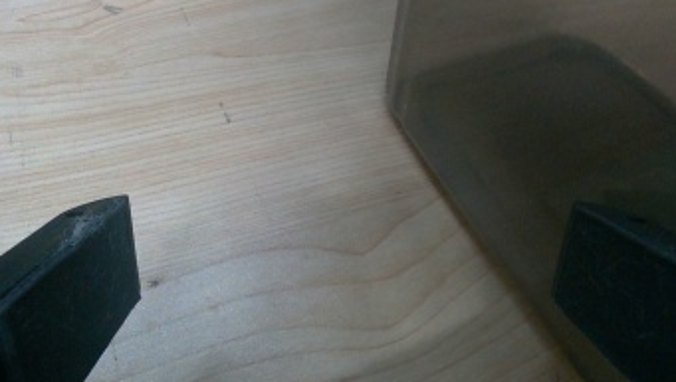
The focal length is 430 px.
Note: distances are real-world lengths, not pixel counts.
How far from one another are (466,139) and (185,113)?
0.107 meters

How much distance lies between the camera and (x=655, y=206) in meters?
0.083

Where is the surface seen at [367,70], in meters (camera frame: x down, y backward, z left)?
(-0.054, -0.194, -0.013)

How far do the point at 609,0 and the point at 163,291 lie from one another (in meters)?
0.128

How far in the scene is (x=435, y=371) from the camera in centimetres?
12.5

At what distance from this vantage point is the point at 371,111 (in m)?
0.179

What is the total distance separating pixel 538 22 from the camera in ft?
0.293

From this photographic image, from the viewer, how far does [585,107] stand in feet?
0.285

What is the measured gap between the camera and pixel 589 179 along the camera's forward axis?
9.2cm

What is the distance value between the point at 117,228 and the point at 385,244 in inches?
3.54

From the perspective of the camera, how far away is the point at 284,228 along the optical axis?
0.475 ft

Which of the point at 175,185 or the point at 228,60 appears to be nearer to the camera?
the point at 175,185

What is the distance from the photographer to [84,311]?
2.64 inches

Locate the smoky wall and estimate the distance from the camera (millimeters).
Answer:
(562, 111), 91 millimeters

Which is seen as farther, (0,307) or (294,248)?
(294,248)

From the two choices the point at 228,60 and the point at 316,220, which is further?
the point at 228,60

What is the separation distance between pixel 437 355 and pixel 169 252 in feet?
0.290

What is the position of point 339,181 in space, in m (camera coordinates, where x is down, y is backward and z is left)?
(-0.004, -0.158, 0.000)
